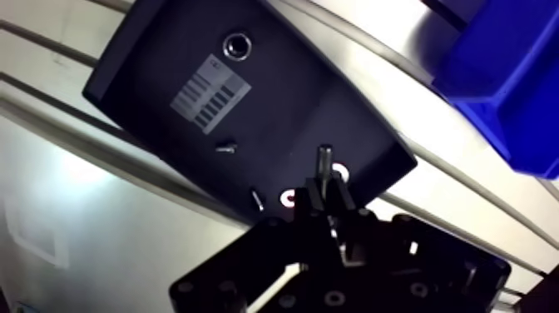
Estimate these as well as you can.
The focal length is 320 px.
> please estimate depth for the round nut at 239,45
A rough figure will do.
The image puts the round nut at 239,45 at a depth of 0.19 metres.
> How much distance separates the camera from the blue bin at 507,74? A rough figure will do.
The camera sees the blue bin at 507,74 at a depth of 0.13 metres.
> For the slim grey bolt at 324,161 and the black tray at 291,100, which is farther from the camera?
Of the slim grey bolt at 324,161 and the black tray at 291,100, the one sitting further away is the black tray.
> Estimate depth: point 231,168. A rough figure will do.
The depth of point 231,168 is 0.25 metres.
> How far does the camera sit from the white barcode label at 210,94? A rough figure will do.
The white barcode label at 210,94 appears at a camera distance of 0.22 metres.
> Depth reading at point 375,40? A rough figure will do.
The depth of point 375,40 is 0.20 metres.
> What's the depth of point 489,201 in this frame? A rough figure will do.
Point 489,201 has a depth from the camera of 0.26 metres.
